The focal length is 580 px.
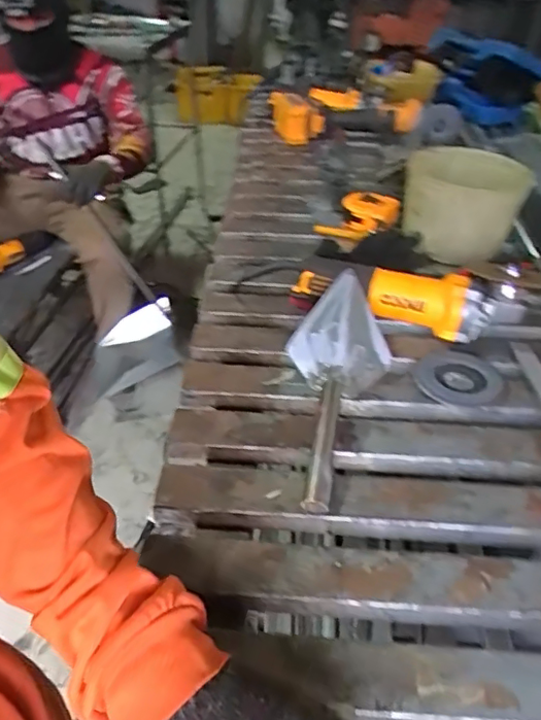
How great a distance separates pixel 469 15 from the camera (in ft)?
6.487

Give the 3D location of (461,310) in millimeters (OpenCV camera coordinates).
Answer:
(216, -56, 669)

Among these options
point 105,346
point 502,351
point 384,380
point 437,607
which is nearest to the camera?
point 437,607

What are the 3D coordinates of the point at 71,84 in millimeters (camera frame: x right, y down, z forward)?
(-558, -771, 1620)

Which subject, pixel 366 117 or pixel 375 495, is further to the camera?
pixel 366 117

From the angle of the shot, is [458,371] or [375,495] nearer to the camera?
[375,495]

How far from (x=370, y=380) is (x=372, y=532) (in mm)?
179

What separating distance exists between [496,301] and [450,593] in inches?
13.32

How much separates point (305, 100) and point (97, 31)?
138.1cm

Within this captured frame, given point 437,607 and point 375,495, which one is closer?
point 437,607

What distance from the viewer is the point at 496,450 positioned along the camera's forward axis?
1.861 ft

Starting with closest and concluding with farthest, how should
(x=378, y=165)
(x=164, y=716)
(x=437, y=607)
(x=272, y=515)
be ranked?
(x=164, y=716) < (x=437, y=607) < (x=272, y=515) < (x=378, y=165)

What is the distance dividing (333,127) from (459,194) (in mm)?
619

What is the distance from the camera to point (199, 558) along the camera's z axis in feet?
1.504

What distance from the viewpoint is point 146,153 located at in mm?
1655

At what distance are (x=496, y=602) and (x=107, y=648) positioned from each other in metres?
0.292

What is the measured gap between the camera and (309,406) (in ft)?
2.013

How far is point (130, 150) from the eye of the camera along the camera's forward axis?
64.54 inches

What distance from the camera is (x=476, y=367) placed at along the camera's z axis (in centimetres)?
66.3

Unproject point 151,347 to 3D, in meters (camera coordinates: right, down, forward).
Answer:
(-0.384, -0.039, 1.863)

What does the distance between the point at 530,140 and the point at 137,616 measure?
3.405ft

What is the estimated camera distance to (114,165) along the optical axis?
1.490 metres

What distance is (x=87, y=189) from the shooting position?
4.398 feet
